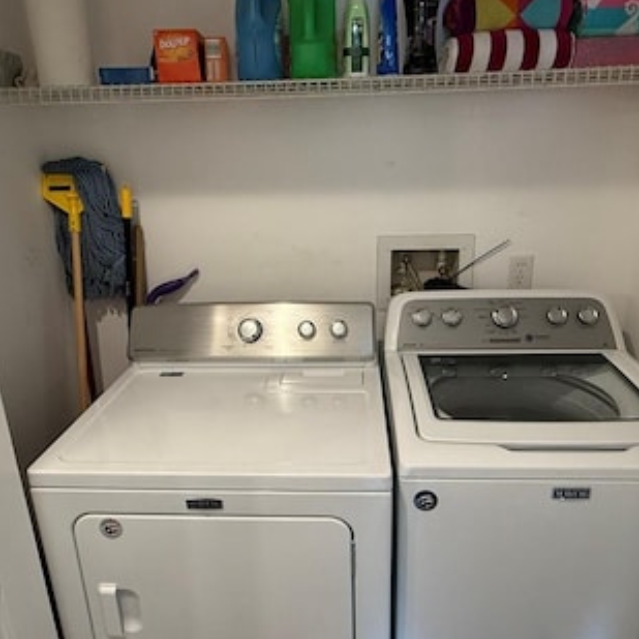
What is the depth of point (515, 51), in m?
1.559
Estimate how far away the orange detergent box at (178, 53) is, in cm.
162.8
